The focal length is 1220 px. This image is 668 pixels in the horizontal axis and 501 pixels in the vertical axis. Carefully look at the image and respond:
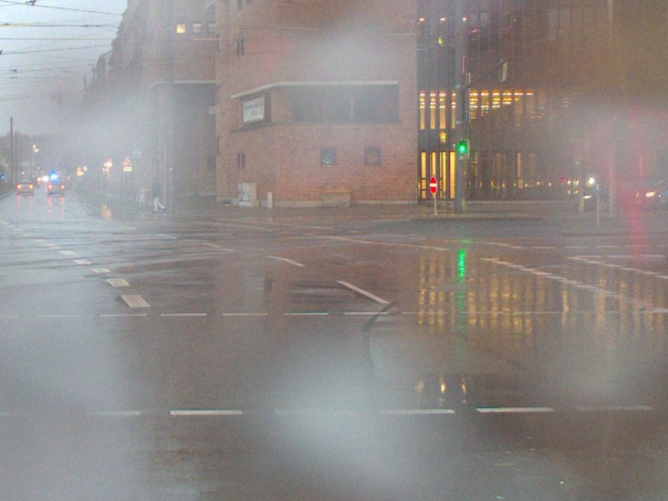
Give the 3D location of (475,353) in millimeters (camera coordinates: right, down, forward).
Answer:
(1247, 862, 10887)

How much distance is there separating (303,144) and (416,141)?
245 inches

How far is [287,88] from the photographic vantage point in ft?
223

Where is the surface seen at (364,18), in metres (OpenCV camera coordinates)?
(1.69, -12.06, 66.13)

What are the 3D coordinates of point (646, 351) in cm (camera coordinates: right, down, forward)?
(1065, 328, 4230)

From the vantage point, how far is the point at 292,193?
66.7m

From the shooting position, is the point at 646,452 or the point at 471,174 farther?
the point at 471,174

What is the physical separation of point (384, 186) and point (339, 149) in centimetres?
312

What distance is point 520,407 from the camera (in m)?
8.34

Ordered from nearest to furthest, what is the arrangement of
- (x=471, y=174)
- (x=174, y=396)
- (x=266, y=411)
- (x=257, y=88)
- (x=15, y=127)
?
1. (x=266, y=411)
2. (x=174, y=396)
3. (x=15, y=127)
4. (x=471, y=174)
5. (x=257, y=88)

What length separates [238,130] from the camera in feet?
251

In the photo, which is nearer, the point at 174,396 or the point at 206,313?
the point at 174,396

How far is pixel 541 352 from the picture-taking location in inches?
1693

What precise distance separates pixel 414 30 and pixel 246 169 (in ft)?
47.1

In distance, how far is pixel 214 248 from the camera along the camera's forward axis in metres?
27.7

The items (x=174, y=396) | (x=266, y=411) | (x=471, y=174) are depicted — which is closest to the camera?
(x=266, y=411)

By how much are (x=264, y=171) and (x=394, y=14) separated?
451 inches

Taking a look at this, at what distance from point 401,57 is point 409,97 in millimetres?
2146

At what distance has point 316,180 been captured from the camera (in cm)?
6665

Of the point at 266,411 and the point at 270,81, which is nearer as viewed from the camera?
the point at 266,411

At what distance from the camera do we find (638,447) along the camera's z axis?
42146 mm

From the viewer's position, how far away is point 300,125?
66.5m

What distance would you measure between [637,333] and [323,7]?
3031 centimetres
